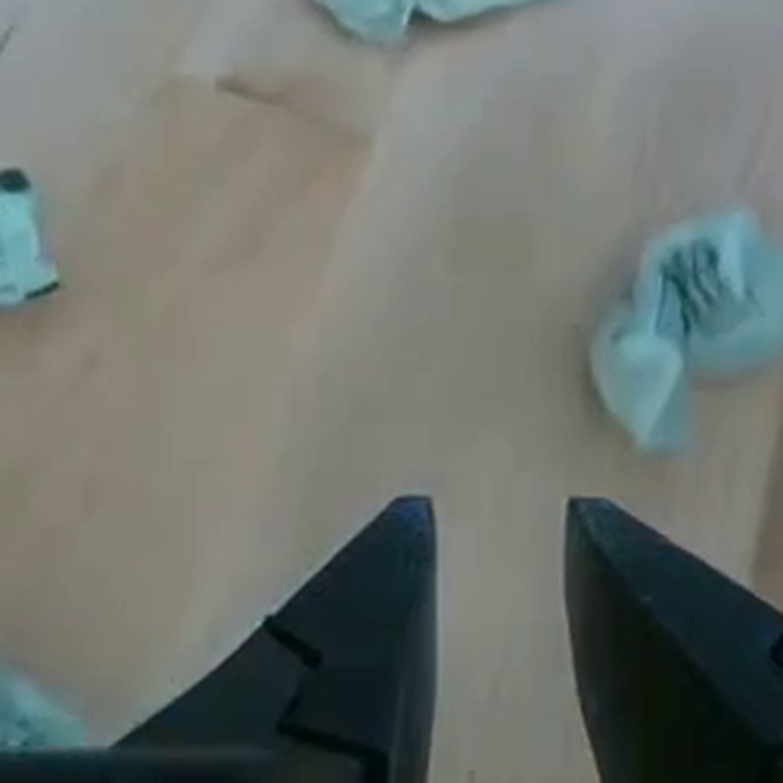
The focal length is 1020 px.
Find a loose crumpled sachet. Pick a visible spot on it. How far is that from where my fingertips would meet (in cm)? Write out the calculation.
Where the fingertips would meet: at (524, 550), depth ≈ 10.9 cm
Loose crumpled sachet: at (709, 315), depth ≈ 17.9 cm
Ahead = object depth − fingertip depth = 17.9 − 10.9 = 7.0 cm
Right of the fingertips ≈ 4.0 cm
Down from the fingertips ≈ -3.0 cm
Distance = √(ahead² + right² + down²) = √(7.0² + 4.0² + (-3.0)²) = 8.6 cm
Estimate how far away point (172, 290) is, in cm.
18.2
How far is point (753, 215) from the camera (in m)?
0.194
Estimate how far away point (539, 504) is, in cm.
17.0
